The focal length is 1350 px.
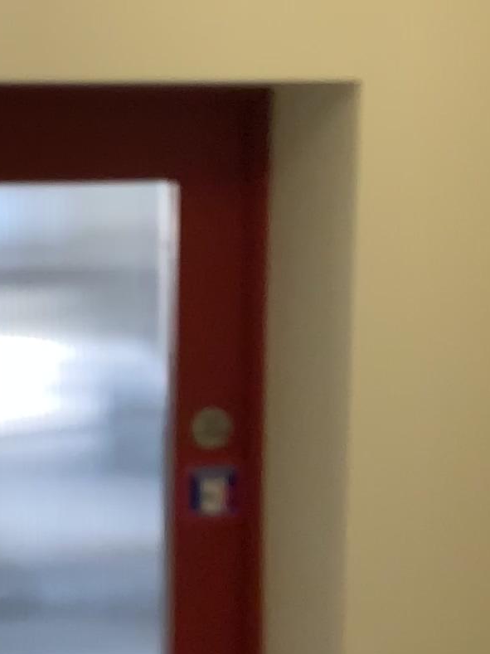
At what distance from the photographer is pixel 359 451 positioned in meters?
1.75

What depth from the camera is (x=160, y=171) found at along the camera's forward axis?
194 centimetres

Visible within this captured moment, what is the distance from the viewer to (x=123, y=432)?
334 cm

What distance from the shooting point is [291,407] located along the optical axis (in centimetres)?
194

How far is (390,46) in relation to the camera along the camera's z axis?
166 centimetres

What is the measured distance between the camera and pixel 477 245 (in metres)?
1.75

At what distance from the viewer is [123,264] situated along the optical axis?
3.39m

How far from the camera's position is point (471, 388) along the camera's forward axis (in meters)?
1.78

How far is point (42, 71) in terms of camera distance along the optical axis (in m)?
1.52
